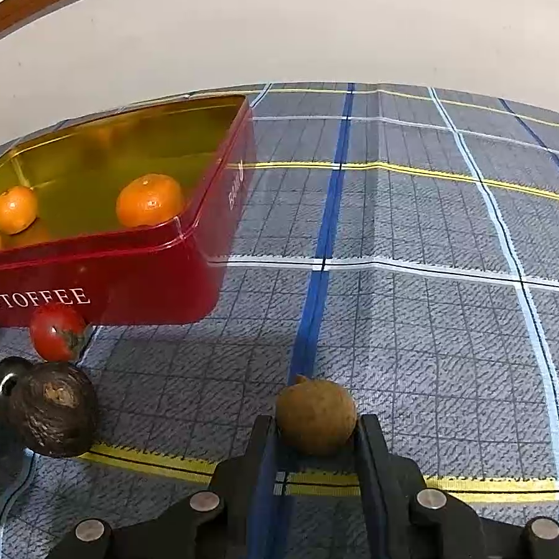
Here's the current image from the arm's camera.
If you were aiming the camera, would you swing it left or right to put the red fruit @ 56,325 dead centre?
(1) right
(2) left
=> (2) left
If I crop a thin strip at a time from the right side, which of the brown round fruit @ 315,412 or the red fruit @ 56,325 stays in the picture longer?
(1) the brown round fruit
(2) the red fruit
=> (2) the red fruit
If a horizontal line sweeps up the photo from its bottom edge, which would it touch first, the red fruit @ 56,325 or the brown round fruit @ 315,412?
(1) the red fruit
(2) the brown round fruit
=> (2) the brown round fruit
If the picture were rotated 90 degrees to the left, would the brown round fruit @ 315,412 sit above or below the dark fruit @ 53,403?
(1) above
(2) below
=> (1) above
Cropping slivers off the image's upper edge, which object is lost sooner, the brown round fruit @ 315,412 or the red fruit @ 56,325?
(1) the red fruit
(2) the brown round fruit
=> (1) the red fruit
